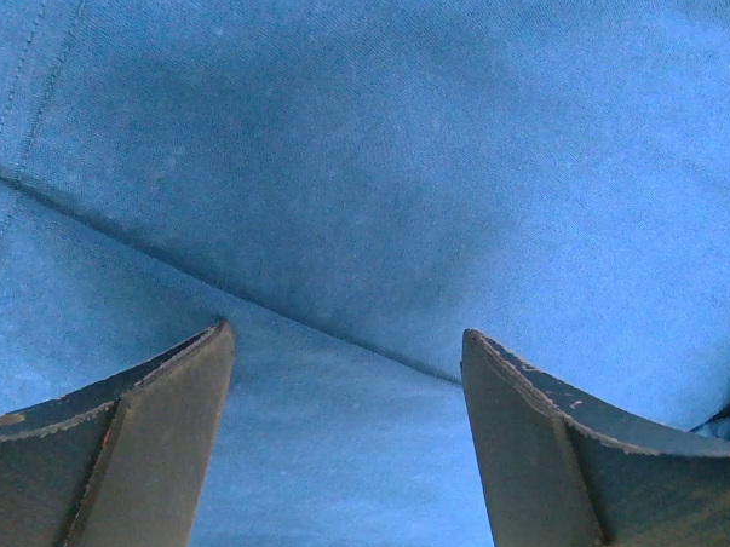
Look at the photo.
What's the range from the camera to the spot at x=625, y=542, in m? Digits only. 0.060
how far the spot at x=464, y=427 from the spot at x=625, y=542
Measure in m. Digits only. 0.166
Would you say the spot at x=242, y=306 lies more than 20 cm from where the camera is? No.
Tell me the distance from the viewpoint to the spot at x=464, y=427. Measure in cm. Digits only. 22.1
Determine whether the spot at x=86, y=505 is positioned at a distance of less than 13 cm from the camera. Yes.
